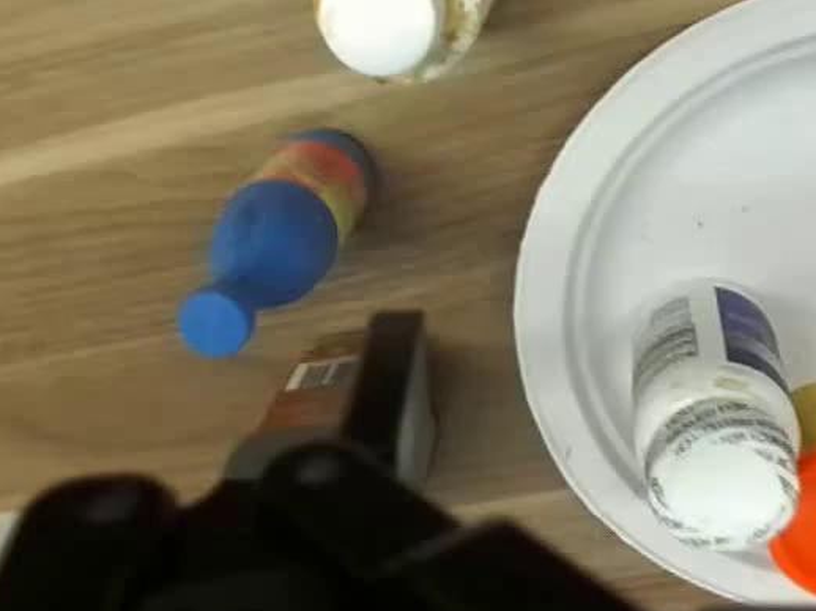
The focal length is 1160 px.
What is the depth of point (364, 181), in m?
0.36
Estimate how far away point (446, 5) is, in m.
0.27
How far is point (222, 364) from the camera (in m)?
0.40
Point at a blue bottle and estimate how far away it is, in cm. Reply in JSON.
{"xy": [287, 221], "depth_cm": 30.4}
